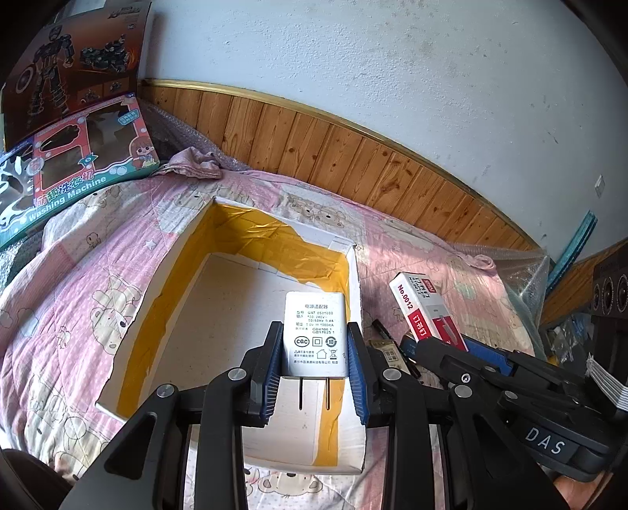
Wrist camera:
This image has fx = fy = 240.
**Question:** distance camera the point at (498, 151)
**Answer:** 0.514m

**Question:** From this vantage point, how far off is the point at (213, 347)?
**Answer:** 0.295m

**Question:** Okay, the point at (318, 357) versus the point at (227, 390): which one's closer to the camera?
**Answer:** The point at (227, 390)

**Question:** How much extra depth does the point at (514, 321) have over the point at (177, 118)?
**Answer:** 0.082m

